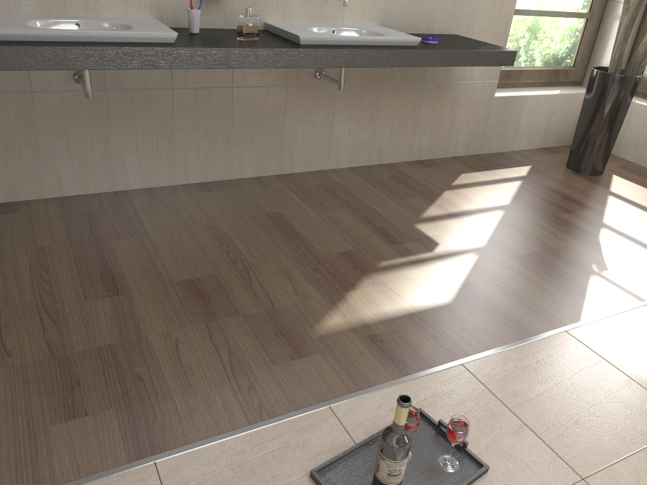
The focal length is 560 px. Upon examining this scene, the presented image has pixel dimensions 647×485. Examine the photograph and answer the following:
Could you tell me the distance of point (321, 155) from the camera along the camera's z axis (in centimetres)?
327

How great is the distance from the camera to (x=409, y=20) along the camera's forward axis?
3131 millimetres

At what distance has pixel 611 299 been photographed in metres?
2.31

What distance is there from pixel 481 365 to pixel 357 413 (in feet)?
1.62

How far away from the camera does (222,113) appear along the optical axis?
2.87 m

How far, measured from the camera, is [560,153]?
13.3 ft

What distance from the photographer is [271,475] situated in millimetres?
1400

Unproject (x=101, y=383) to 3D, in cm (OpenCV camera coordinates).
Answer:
(-64, 41, 163)

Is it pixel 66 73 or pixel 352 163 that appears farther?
pixel 352 163

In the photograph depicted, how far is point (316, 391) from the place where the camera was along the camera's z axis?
168 cm

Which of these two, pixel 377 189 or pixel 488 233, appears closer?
pixel 488 233

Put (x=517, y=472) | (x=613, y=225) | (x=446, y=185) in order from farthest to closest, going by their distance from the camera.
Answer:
(x=446, y=185)
(x=613, y=225)
(x=517, y=472)

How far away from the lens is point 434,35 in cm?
321

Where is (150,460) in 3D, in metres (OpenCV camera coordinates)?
(-0.43, 0.55, 1.40)

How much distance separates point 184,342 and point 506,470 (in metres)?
1.03

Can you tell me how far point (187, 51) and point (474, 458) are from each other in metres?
1.74

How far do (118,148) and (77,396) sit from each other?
1.47 meters

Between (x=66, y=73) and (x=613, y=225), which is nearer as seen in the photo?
(x=66, y=73)

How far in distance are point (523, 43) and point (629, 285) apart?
83.2 inches

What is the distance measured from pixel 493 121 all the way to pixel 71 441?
3256 mm

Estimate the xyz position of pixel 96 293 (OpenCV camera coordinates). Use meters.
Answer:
(-0.82, 0.18, 2.01)

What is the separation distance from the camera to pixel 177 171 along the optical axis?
2.90 meters

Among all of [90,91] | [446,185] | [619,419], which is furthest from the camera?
[446,185]
